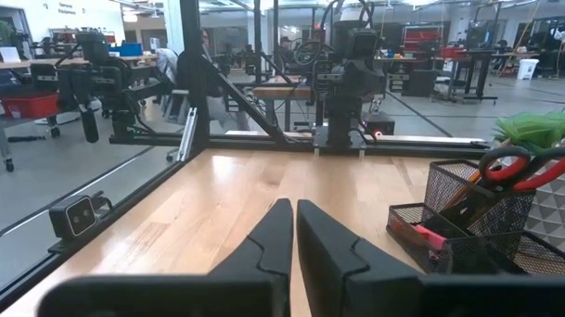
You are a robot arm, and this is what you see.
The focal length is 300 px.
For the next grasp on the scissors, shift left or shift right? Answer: right
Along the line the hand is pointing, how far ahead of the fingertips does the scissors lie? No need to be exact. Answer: 178 millimeters
